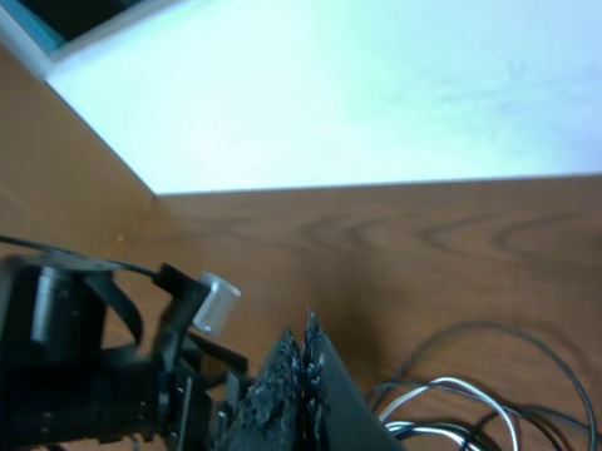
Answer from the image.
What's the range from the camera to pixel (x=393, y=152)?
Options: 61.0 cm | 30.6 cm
61.0 cm
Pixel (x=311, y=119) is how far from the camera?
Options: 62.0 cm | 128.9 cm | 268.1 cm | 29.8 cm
62.0 cm
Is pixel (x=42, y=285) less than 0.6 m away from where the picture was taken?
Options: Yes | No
Yes
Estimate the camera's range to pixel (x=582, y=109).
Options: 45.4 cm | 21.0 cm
45.4 cm
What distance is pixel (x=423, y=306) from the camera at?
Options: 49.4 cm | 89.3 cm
49.4 cm
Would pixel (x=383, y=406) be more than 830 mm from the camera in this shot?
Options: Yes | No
No
